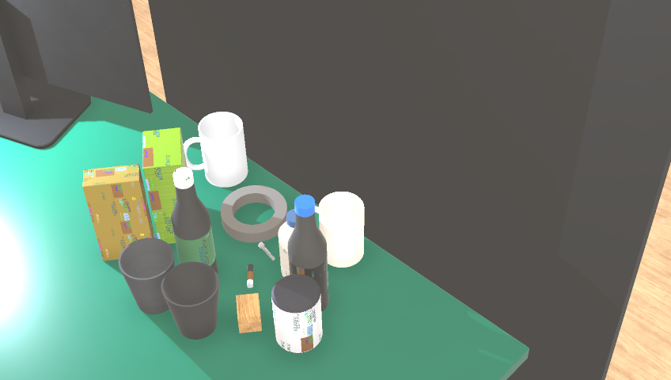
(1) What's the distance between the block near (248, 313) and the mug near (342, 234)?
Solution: Around 0.6 ft
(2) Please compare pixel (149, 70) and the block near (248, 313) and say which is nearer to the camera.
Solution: The block near (248, 313)
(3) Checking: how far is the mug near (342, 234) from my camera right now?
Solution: Around 5.3 ft
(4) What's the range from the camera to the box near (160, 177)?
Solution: Around 5.3 ft
